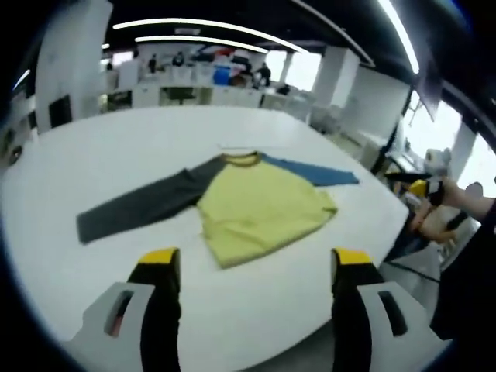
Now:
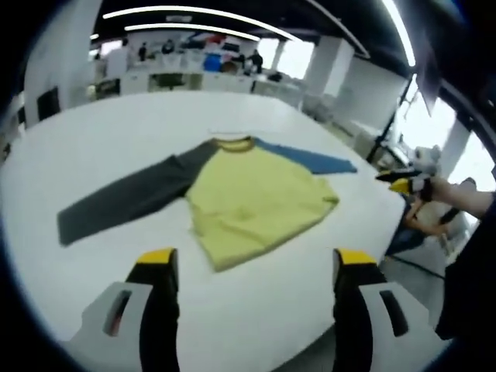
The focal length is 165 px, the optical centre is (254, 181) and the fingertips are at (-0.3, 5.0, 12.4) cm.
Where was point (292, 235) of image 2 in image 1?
[292, 240]
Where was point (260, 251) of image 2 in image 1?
[262, 253]
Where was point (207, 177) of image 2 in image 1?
[216, 189]
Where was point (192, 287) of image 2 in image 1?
[198, 283]
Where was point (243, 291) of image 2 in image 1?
[244, 287]
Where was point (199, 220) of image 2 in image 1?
[208, 226]
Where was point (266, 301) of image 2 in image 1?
[265, 296]
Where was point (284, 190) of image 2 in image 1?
[287, 201]
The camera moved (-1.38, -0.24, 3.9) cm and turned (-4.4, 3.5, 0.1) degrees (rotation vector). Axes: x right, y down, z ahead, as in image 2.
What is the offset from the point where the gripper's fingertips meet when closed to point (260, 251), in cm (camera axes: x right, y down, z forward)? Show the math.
Same point in image 1: (262, 253)
Lens distortion: too large to triangulate
Depth by eye ~ 24.9 cm
Right of the camera ~ 1.0 cm
Down from the camera ~ 11.3 cm
Offset = (right, down, depth) - fingertips = (1.0, 11.3, 24.9) - (-0.3, 5.0, 12.4) = (1.3, 6.3, 12.5) cm
Between the fingers? no
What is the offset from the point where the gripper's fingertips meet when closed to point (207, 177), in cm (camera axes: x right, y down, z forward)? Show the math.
Same point in image 1: (216, 189)
Lens distortion: small
Corrected for the turn = (216, 189) rotated by (4.4, -3.5, -0.1) degrees = (205, 176)
Disparity in x = 205 - 207 = -2 px, too small to triangulate
Depth by eye ~ 33.9 cm
Right of the camera ~ -10.0 cm
Down from the camera ~ -0.7 cm
Offset = (right, down, depth) - fingertips = (-10.0, -0.7, 33.9) - (-0.3, 5.0, 12.4) = (-9.7, -5.7, 21.5) cm
Between the fingers? no
